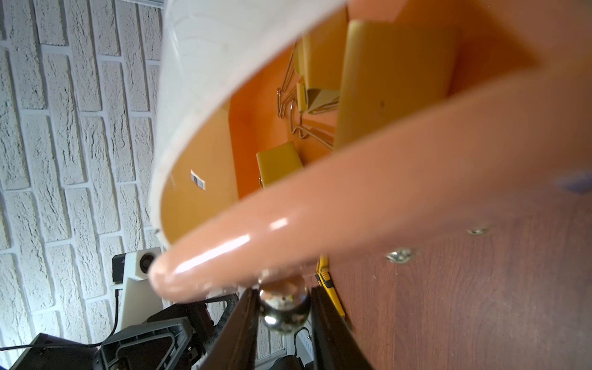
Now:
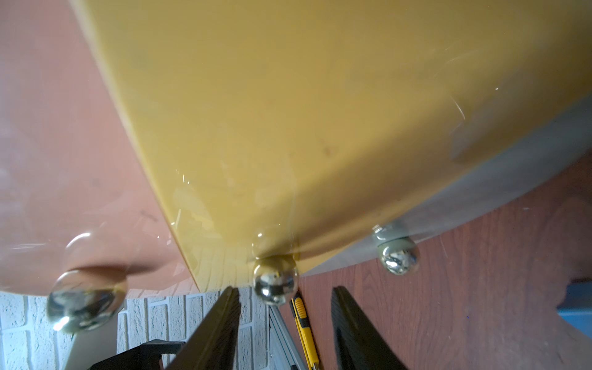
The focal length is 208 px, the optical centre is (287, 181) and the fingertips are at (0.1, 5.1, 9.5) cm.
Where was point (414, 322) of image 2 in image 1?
[453, 272]
